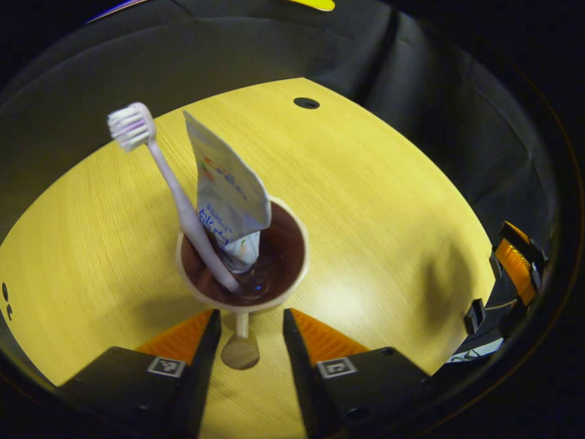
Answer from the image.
Q1. How far back from the lens is the toothbrush at column 188, row 219? Reply in plain English.
A1. The z-distance from the camera to the toothbrush at column 188, row 219 is 3.8 inches.

Q2. How far back from the lens is the desktop at column 386, row 181? Reply in plain English.
A2. The z-distance from the camera to the desktop at column 386, row 181 is 11.6 inches.

Q3. How far back from the lens is pixel column 333, row 301? Reply in plain English.
A3. The z-distance from the camera to pixel column 333, row 301 is 7.8 inches.

Q4. How far back from the lens is pixel column 314, row 125? Reply in plain English.
A4. The z-distance from the camera to pixel column 314, row 125 is 12.8 inches.

Q5. How far back from the lens is pixel column 416, row 214? Reply in plain English.
A5. The z-distance from the camera to pixel column 416, row 214 is 10.9 inches.

Q6. How far back from the lens is pixel column 348, row 269? Reply in plain English.
A6. The z-distance from the camera to pixel column 348, row 269 is 8.6 inches.

